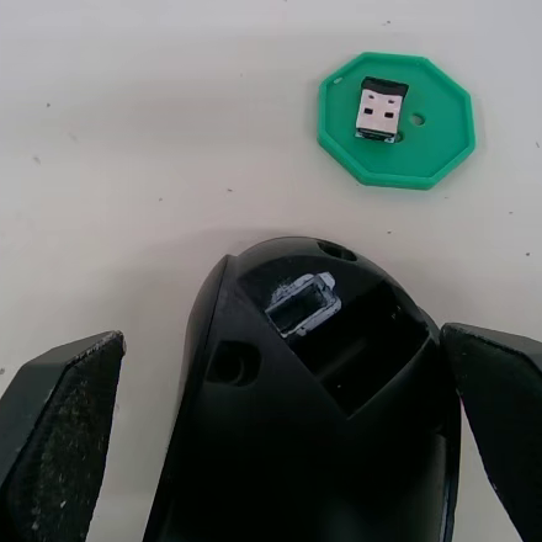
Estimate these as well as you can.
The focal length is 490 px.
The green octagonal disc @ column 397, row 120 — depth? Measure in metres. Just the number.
0.136

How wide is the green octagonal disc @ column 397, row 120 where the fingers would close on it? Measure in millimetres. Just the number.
44

